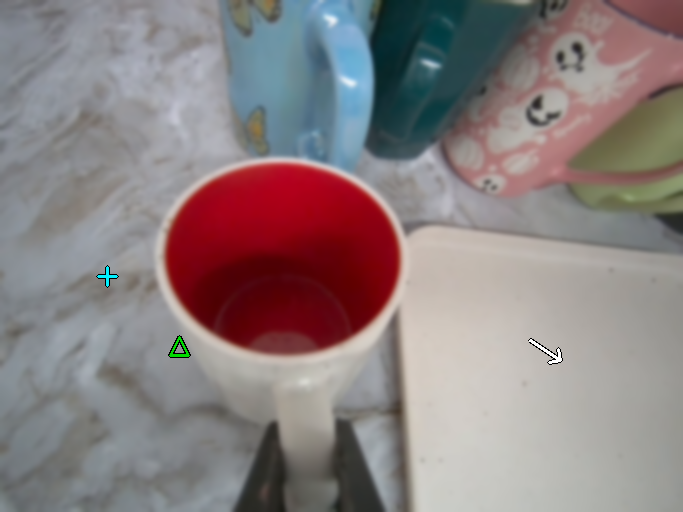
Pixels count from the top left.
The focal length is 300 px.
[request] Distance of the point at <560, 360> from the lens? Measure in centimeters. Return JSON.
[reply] {"answer_cm": 20.6}
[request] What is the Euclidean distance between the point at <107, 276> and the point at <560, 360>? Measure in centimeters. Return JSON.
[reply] {"answer_cm": 28.7}
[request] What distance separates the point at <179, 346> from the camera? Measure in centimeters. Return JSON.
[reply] {"answer_cm": 15.5}
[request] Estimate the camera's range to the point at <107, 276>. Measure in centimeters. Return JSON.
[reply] {"answer_cm": 16.0}
